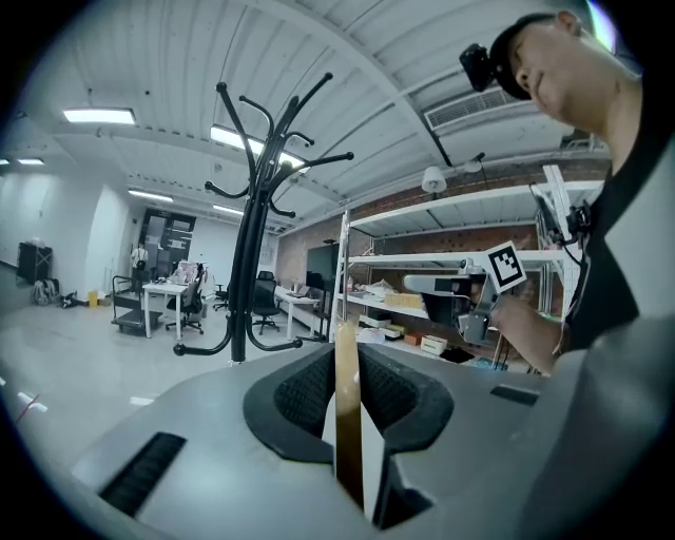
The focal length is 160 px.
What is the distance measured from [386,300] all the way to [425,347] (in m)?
0.61

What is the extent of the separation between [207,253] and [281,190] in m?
3.42

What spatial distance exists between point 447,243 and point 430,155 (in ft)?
3.89

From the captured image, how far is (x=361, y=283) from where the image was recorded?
237.0 cm

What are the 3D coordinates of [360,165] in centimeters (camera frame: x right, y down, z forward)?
(32.1, -153.8, 211.8)

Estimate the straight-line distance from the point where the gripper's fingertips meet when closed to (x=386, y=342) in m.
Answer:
1.61

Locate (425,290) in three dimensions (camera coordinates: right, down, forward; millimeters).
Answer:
(140, 37, 235)

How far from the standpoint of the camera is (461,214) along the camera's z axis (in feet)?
3.81

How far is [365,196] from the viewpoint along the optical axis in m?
2.46

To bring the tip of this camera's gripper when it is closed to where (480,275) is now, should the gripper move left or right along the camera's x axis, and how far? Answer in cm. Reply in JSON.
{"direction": "right", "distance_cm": 20.9}

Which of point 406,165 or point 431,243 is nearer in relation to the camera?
point 431,243

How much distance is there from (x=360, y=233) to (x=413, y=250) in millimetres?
1033

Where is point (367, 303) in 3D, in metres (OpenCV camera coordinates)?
(0.278, 0.342, 1.490)

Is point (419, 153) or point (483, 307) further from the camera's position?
point (419, 153)

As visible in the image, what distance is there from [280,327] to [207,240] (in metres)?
3.79

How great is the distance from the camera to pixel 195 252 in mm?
4014

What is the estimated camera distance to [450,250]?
1.49 m

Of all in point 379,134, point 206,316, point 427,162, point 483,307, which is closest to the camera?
point 483,307

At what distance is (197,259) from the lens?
13.305 ft

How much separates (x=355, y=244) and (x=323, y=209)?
1.51 metres

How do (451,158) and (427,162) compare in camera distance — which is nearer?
(451,158)

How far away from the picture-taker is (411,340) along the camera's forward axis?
4.753 feet

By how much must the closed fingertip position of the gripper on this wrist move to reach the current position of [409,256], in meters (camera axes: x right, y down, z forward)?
(0.573, -0.143, 1.121)

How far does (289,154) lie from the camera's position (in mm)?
1537

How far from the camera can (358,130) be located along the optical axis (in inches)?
58.86

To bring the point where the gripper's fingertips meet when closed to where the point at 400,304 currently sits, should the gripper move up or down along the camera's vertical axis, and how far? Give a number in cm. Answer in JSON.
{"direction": "down", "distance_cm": 24.2}

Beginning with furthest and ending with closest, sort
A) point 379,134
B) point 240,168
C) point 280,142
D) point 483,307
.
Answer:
point 240,168 → point 379,134 → point 280,142 → point 483,307
